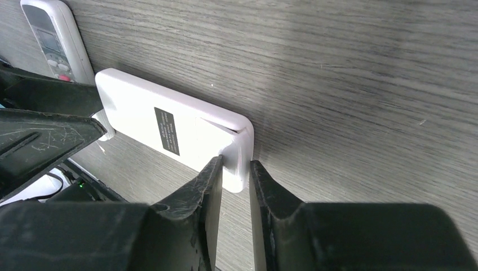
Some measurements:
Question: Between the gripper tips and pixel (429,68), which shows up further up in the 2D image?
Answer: pixel (429,68)

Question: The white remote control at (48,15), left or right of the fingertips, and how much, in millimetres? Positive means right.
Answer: -144

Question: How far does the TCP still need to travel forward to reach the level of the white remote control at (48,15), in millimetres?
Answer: 106

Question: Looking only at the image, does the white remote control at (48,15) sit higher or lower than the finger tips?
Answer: higher

